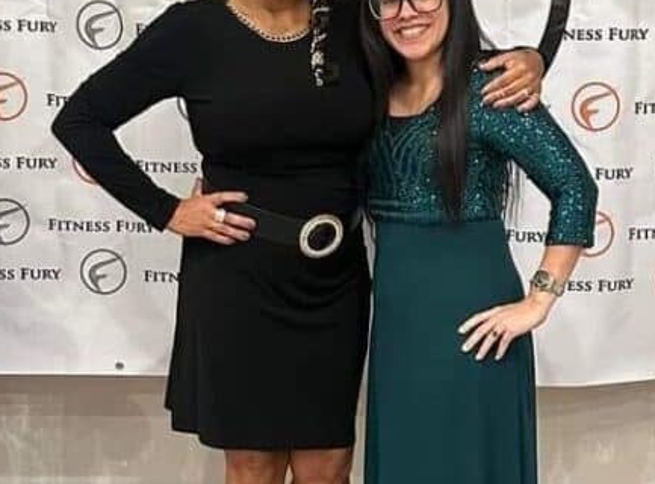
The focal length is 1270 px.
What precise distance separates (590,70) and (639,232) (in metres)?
0.39

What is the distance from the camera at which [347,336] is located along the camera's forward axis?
7.67 feet

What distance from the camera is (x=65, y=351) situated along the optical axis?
2989 millimetres

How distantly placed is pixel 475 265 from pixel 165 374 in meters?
1.11

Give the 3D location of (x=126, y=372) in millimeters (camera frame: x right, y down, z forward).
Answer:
(-469, 304, 3004)

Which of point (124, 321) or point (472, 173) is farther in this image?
point (124, 321)

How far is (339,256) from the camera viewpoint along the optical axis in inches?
90.6

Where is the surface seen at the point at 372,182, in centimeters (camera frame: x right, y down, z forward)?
(8, -11, 223)

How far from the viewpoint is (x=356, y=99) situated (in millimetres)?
2192

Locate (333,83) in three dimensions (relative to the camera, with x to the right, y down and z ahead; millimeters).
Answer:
(11, -275, 2189)

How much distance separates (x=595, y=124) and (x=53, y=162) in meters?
1.22

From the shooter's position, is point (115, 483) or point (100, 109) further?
point (115, 483)

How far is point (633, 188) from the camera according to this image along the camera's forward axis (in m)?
2.84

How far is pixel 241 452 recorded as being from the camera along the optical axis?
2.43 m

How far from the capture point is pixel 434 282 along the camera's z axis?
7.10ft

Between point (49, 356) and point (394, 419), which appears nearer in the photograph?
point (394, 419)

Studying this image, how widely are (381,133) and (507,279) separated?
333 millimetres

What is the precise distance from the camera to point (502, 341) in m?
2.14

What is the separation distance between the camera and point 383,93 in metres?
2.20

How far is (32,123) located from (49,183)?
0.47ft

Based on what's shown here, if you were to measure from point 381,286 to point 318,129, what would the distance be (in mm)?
297
